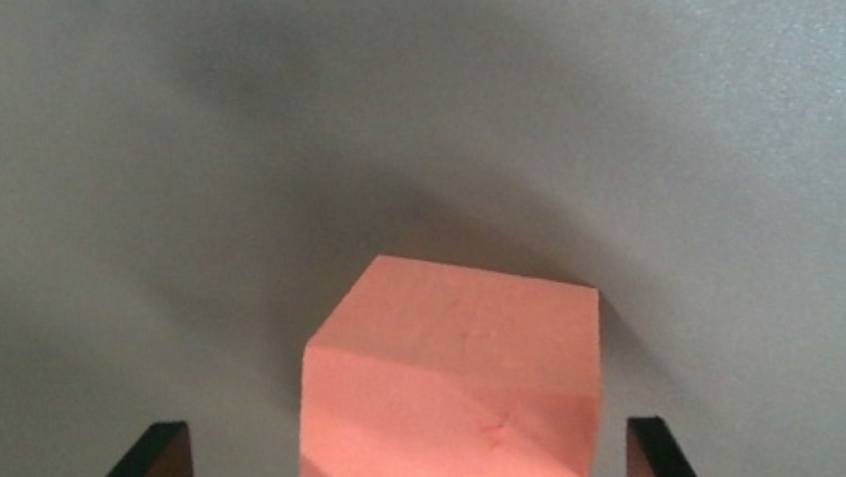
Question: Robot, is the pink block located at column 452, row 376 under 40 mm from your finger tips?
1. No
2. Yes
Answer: 2.

